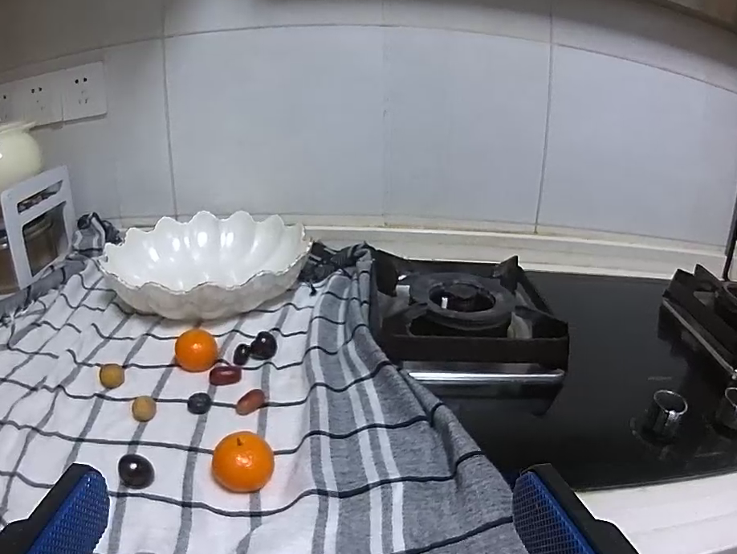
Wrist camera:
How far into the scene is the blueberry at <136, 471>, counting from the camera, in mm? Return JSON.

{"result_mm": 347}

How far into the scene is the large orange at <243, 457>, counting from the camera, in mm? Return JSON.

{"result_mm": 345}

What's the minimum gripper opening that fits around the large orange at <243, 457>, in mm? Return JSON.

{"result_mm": 45}

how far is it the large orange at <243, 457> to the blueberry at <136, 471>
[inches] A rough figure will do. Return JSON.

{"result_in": 3}

